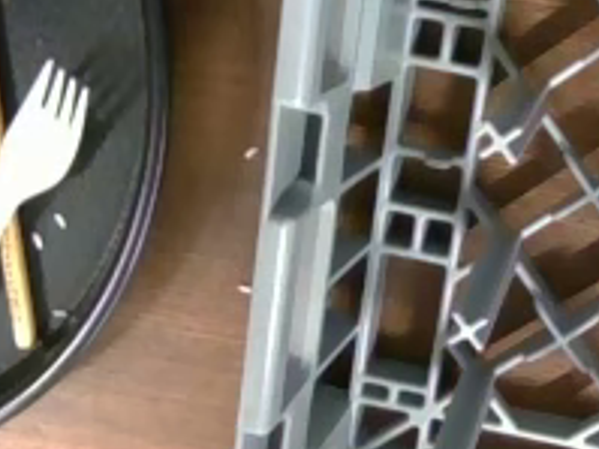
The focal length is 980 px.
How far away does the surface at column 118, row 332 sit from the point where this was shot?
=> I'd estimate 41.4cm.
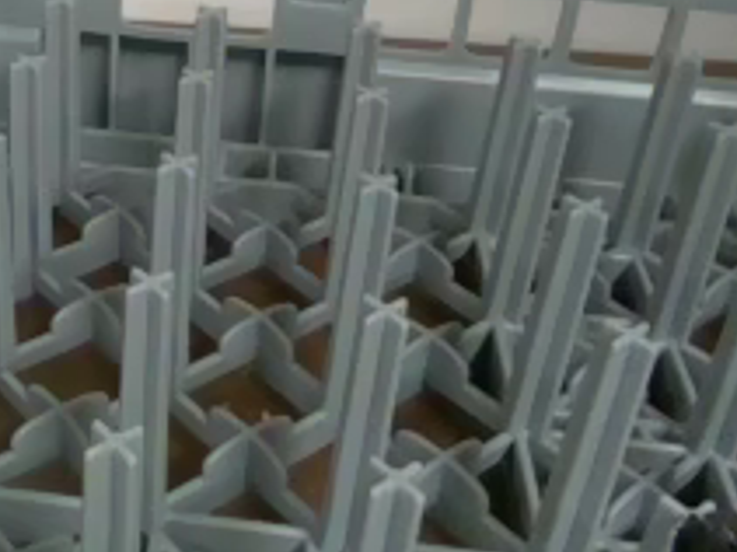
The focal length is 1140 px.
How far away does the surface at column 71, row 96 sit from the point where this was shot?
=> I'd estimate 42.4cm.
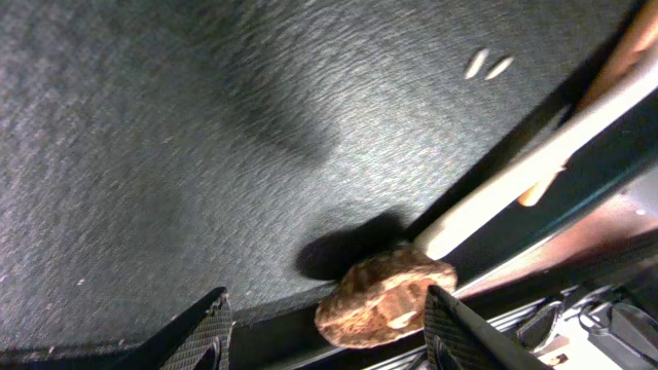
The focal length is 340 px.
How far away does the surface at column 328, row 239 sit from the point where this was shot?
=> I'd estimate 12.2cm.
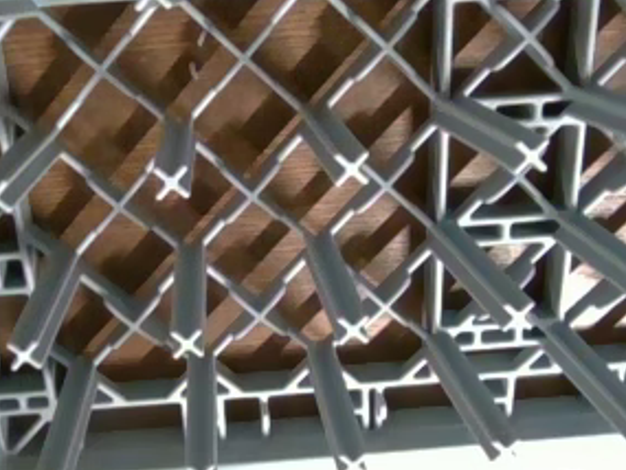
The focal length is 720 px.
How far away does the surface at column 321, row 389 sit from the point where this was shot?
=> I'd estimate 29.3cm.
